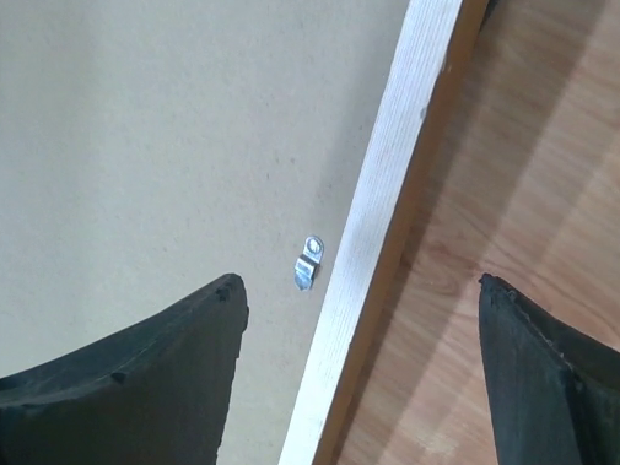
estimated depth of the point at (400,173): 16 cm
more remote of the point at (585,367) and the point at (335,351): the point at (335,351)
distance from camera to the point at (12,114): 29 cm
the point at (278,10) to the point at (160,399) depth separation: 8 cm
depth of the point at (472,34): 15 cm
